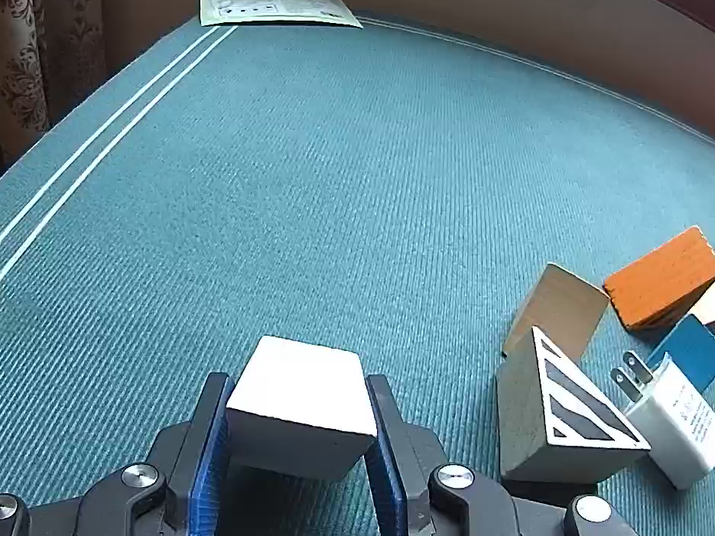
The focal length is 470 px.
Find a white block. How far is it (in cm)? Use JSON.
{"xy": [294, 396], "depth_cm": 9.9}
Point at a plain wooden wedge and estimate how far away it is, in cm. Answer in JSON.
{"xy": [561, 308], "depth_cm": 15.3}
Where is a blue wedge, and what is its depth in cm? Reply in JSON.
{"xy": [691, 350], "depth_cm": 14.2}
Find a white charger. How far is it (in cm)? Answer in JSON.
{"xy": [676, 423], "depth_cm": 11.7}
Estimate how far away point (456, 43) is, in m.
0.403
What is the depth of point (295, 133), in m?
0.249
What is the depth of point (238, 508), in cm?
11.6
